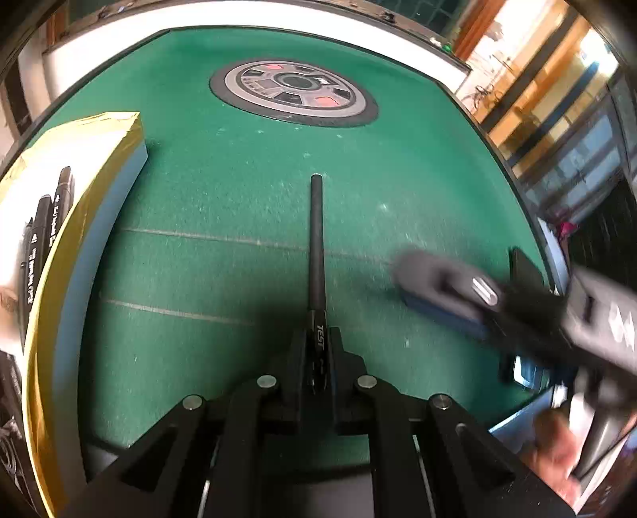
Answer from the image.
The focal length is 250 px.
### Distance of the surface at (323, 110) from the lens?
It's about 22.6 cm away.

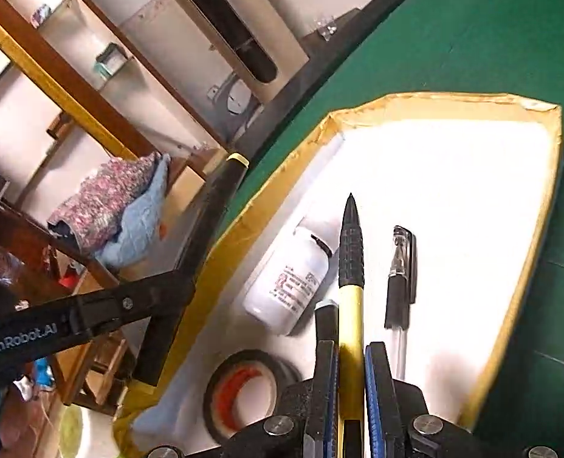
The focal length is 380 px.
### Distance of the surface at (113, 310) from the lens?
It's about 13.5 cm away.

